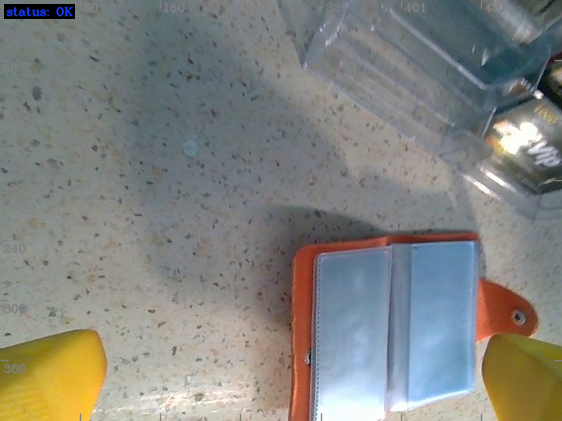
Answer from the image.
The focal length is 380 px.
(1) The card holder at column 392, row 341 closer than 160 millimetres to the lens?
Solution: No
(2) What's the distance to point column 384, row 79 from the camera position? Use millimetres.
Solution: About 215 millimetres
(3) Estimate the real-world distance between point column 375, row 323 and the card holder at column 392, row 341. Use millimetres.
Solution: About 22 millimetres
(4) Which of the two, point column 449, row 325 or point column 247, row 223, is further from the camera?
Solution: Point column 449, row 325
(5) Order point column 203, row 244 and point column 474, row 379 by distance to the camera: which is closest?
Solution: Point column 203, row 244
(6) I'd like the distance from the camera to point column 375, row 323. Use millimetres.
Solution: About 195 millimetres
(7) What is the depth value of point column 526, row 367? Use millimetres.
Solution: About 77 millimetres
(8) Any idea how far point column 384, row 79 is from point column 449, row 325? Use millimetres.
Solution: About 150 millimetres
